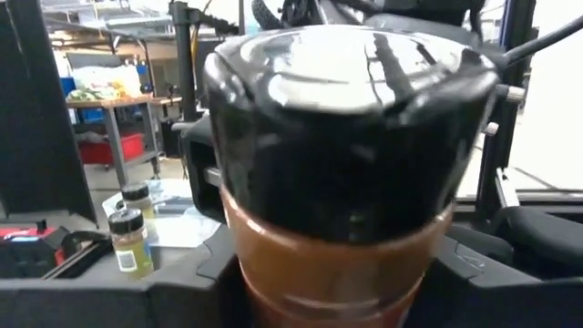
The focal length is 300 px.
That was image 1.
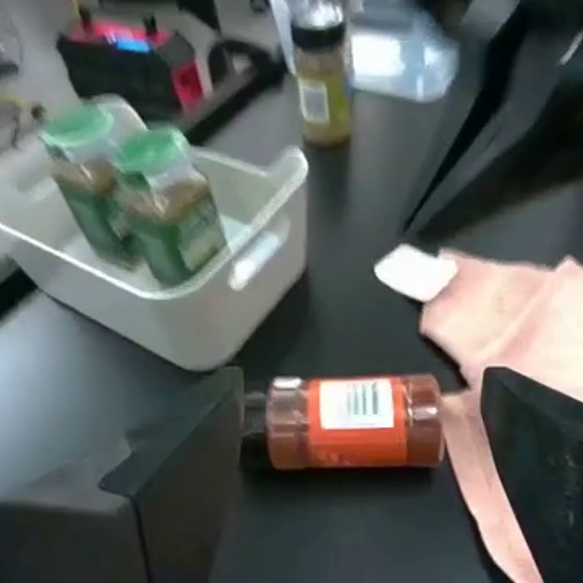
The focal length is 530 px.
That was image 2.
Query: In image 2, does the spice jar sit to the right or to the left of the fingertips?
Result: Left.
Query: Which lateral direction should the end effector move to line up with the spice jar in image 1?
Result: Left.
